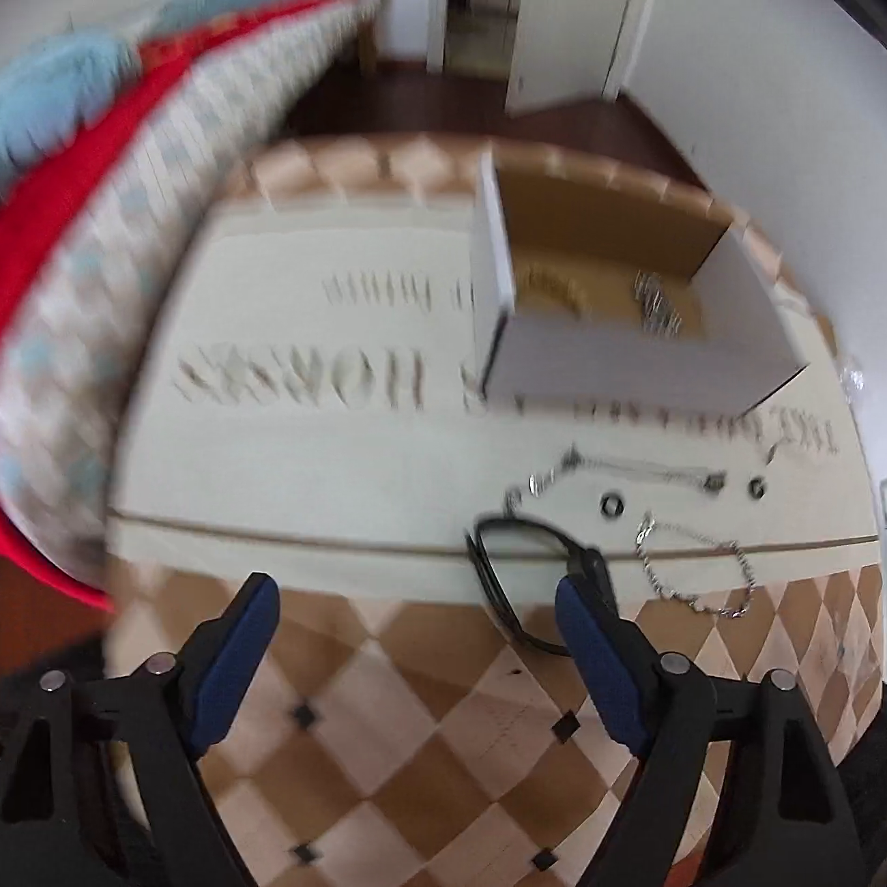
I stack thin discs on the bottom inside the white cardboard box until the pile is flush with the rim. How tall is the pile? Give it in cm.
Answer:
Around 6.9 cm.
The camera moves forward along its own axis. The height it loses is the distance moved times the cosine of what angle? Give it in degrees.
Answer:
Around 23°.
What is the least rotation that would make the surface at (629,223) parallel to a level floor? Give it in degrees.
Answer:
Around 87°.
